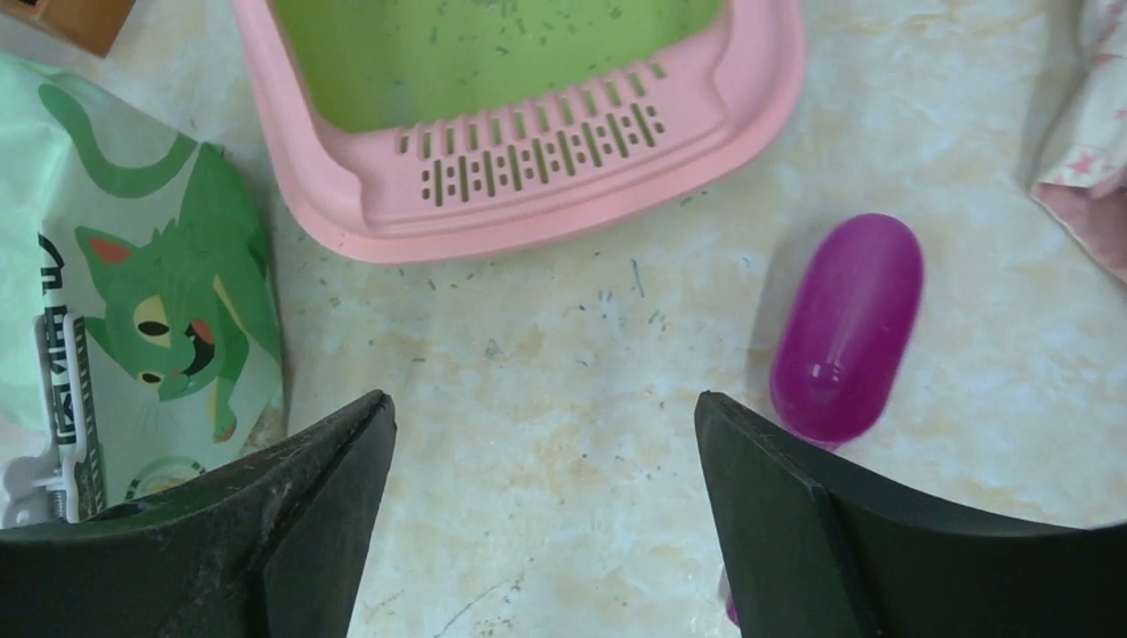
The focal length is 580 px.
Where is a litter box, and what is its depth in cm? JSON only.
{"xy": [483, 125], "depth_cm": 28.3}
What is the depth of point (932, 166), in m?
0.344
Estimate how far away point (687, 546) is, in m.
0.337
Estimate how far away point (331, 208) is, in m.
0.285
